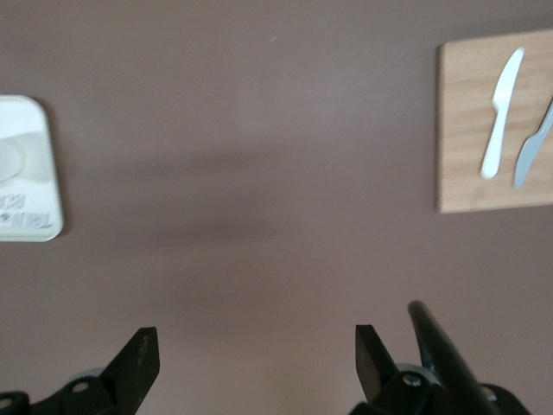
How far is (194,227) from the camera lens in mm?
530

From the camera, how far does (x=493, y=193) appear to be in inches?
19.43

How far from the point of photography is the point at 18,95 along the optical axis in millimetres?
483

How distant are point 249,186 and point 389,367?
1.365ft

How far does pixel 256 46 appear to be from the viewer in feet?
1.525

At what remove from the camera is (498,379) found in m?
0.584

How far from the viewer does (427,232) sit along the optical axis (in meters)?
0.523

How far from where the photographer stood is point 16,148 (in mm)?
503

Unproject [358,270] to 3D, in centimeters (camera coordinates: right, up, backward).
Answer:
(12.9, -9.9, -54.0)

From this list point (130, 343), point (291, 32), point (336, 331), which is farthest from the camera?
point (336, 331)

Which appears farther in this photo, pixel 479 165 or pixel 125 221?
pixel 125 221

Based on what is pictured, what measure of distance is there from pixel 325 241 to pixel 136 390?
16.73 inches

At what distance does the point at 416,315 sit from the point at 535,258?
480 millimetres

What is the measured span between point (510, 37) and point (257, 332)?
57.4 centimetres

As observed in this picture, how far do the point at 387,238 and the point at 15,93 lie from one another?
60.1cm

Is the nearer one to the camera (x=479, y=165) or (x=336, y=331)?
(x=479, y=165)

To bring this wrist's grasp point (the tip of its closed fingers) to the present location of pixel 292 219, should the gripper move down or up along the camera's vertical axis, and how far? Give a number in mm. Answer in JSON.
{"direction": "up", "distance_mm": 44}

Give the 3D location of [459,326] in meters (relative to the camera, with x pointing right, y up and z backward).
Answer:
(0.305, -0.199, -0.560)

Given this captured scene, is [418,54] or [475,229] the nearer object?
[418,54]

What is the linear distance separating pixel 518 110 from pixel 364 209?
0.251m

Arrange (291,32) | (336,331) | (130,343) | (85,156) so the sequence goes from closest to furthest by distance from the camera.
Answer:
1. (130,343)
2. (291,32)
3. (85,156)
4. (336,331)

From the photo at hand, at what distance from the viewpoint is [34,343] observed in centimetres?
58.9

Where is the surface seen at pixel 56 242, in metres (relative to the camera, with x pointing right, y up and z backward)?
(-0.363, -0.055, -0.542)

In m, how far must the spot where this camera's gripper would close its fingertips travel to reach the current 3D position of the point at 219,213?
0.373

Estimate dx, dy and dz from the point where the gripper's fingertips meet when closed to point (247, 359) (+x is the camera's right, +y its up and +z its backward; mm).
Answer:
(-44, -204, -421)

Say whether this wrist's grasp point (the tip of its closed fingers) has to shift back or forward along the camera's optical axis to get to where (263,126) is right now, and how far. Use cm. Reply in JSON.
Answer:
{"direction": "forward", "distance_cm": 32.7}

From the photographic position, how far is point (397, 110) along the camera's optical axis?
1.576 feet
